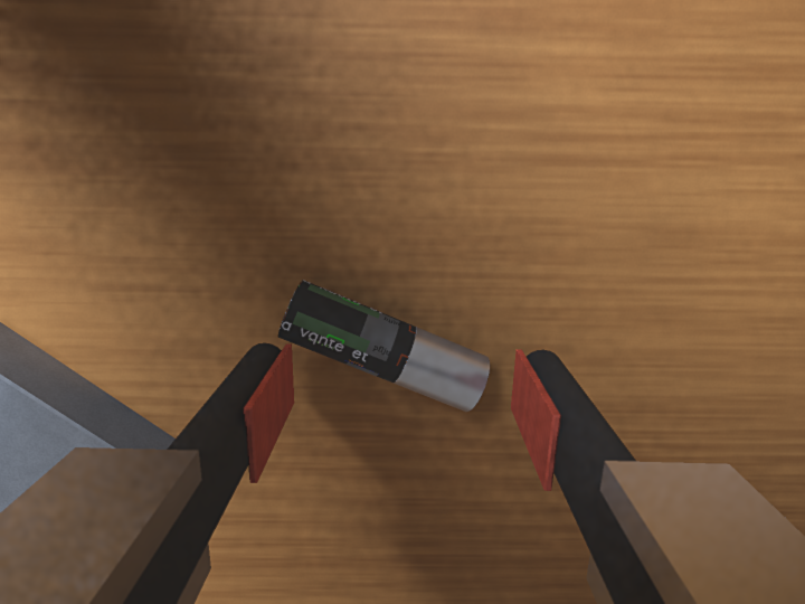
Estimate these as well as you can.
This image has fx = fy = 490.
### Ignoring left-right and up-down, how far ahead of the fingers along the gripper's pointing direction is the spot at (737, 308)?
1.1 inches

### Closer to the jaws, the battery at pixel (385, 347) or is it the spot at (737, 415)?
The battery at pixel (385, 347)

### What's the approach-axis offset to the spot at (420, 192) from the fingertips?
0.9 inches

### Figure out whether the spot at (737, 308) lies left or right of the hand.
Right

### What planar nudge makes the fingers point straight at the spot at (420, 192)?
Right by 0.2 inches, then up by 2.2 inches

